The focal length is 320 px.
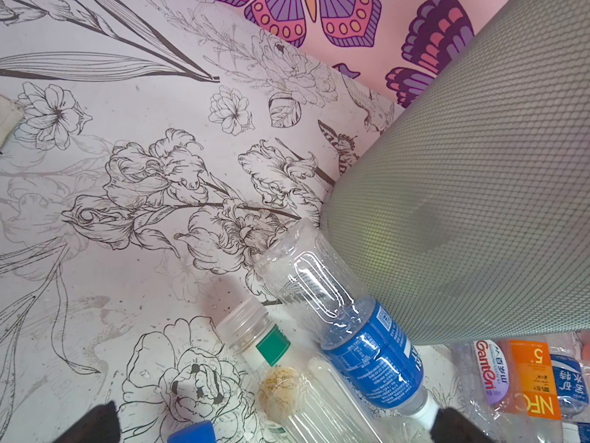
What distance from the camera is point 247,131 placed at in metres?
0.377

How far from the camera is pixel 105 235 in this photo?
0.251 metres

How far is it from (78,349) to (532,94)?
12.49 inches

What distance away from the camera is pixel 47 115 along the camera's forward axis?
0.268 metres

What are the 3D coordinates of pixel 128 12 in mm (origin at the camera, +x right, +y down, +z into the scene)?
(-185, -215, 362)

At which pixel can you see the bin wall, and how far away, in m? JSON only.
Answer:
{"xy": [505, 184], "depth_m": 0.203}

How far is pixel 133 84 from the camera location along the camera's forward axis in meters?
0.325

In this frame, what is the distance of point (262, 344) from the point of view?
0.766 ft

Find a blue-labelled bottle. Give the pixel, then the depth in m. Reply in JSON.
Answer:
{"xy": [372, 358], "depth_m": 0.265}

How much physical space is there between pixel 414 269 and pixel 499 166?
9.8 centimetres

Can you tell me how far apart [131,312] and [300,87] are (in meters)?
0.352

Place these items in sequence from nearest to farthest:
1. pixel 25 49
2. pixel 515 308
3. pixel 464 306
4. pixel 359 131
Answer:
pixel 515 308
pixel 464 306
pixel 25 49
pixel 359 131

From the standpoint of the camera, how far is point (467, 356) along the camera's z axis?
1.263 feet

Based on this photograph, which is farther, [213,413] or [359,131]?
[359,131]

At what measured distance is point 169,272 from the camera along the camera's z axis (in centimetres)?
26.5

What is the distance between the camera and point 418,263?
265 millimetres

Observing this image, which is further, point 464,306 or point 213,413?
point 464,306

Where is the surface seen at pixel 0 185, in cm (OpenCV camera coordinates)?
(-21.9, -2.4, 22.9)

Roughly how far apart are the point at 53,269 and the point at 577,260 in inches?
13.22
